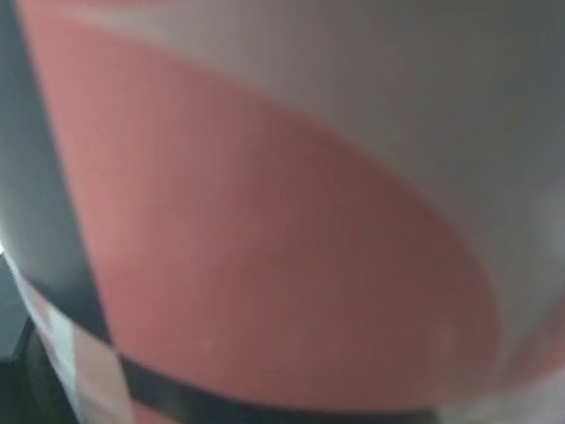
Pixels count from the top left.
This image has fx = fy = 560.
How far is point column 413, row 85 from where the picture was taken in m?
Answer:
0.041 m
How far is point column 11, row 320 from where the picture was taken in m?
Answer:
0.062 m
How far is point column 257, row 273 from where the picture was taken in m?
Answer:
0.049 m
